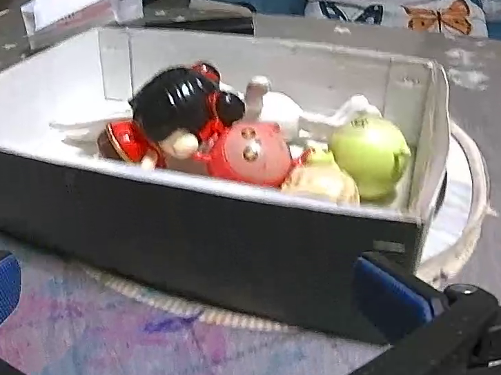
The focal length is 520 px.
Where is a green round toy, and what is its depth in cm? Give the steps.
Position in the image: (367, 147)
Edges: (351, 121), (395, 186)
Size in the image = √((395 − 351)² + (186 − 121)²) = 78 px
Real size ≈ 4.5 cm
Depth = focal length × real size ÷ size in the image = 520 × 4.5 ÷ 78 = 30.0 cm
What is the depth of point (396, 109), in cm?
34.3
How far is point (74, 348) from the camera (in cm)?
22.3
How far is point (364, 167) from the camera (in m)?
0.274
